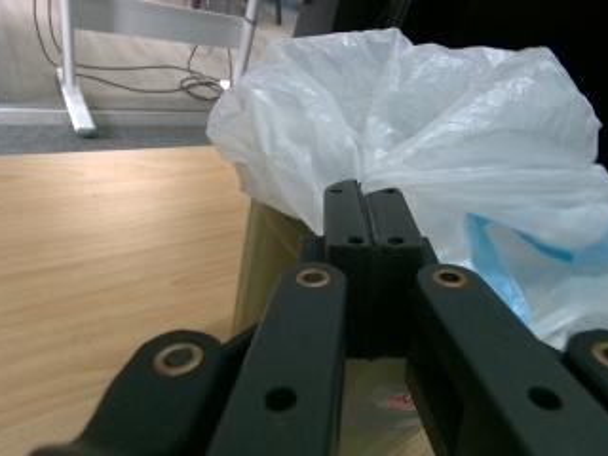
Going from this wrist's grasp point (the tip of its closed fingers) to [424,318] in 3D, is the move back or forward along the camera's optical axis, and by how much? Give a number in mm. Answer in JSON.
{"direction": "back", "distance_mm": 35}

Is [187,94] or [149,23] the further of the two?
[187,94]

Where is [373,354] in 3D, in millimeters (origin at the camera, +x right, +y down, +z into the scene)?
(16, 29, 94)

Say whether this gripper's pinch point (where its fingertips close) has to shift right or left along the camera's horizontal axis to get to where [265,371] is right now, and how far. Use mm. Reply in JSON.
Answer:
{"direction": "left", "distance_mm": 18}

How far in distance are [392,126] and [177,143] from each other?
166.8 cm

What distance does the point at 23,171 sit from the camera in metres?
0.422

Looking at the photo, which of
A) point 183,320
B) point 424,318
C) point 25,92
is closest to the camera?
point 424,318

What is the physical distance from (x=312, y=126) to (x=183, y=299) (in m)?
0.253

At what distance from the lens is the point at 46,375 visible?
281 millimetres

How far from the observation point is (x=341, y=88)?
16.4cm

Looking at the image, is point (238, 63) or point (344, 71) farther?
point (238, 63)

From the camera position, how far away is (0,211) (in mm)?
375

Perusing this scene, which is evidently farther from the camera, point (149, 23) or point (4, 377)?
point (149, 23)

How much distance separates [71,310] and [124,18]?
1.722m

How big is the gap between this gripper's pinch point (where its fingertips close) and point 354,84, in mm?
79

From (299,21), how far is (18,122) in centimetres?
127.8

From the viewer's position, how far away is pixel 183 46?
2.447m

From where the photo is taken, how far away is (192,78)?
7.121 ft

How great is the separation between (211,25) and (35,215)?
68.11 inches

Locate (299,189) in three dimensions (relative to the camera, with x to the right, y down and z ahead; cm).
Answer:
(-0.1, -1.3, 14.1)

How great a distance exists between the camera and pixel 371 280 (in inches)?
3.44

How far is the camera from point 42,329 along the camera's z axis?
30.4 cm

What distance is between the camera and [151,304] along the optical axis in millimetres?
343

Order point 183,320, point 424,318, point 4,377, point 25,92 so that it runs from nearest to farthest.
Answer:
point 424,318 → point 4,377 → point 183,320 → point 25,92

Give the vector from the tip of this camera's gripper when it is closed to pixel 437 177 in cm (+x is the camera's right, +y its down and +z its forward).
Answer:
(2.9, -1.1, 2.0)

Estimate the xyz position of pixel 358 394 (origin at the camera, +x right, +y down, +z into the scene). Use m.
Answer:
(0.027, 0.083, 0.205)

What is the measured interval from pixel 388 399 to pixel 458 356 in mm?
164
